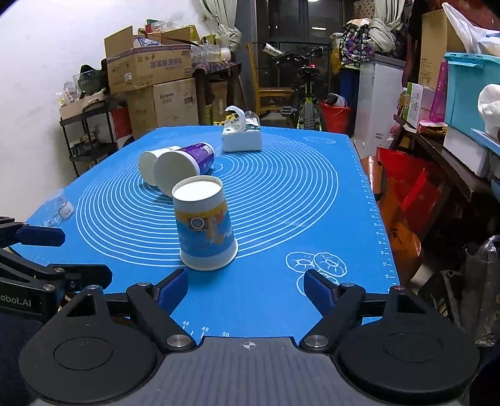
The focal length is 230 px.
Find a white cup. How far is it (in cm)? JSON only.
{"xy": [209, 244], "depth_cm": 23.2}
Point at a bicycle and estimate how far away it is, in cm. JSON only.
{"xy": [306, 111], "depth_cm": 89.0}
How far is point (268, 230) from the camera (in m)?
0.301
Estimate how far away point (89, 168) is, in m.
1.262
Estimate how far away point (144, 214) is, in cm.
34.1
